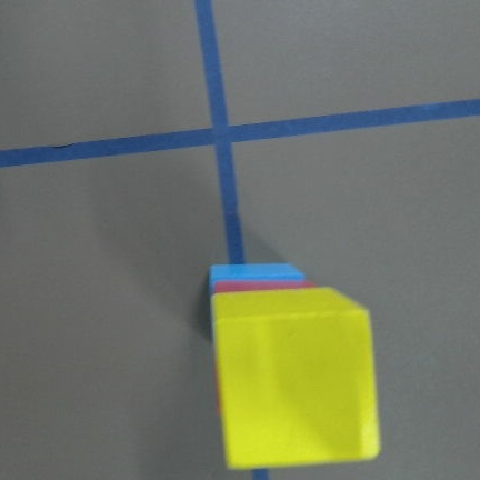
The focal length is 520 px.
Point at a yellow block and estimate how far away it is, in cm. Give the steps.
Position in the image: (295, 347)
Edge pixels: (219, 382), (373, 370)
Span in pixels = √((373 − 219)² + (382 − 370)²) = 154 px
Real span ≈ 5.1 cm
Distance = focal length × real span / span in pixels = 520 × 5.1 / 154 = 17.2 cm
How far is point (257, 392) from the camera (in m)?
0.170
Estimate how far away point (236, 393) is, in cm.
17.0
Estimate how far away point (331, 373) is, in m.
0.170
